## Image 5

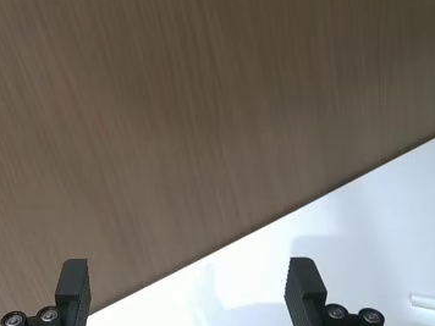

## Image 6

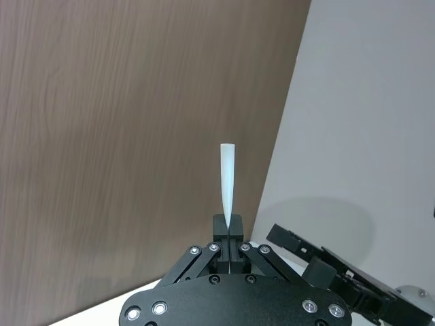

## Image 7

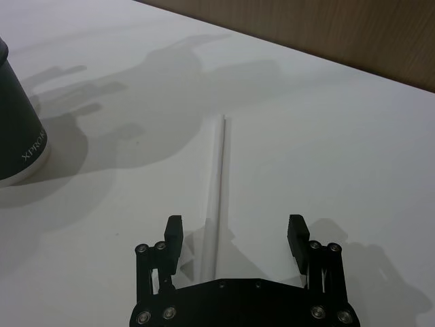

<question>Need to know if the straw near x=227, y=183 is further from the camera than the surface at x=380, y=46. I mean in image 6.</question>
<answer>no</answer>
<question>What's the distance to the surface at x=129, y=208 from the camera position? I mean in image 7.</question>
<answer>The depth is 19.9 cm.</answer>
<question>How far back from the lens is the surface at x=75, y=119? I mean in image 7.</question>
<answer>Its depth is about 26.2 cm.</answer>
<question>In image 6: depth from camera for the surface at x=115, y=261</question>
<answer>49.1 cm.</answer>
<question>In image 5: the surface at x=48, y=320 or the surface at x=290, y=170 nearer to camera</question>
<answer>The surface at x=48, y=320 is in front.</answer>
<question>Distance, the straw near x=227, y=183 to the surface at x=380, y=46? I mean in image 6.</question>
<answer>72.1 cm or so.</answer>
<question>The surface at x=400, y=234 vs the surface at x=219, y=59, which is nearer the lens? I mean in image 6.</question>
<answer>Looks like the surface at x=219, y=59.</answer>
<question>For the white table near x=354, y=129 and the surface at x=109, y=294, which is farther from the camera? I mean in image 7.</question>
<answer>I think the white table near x=354, y=129.</answer>
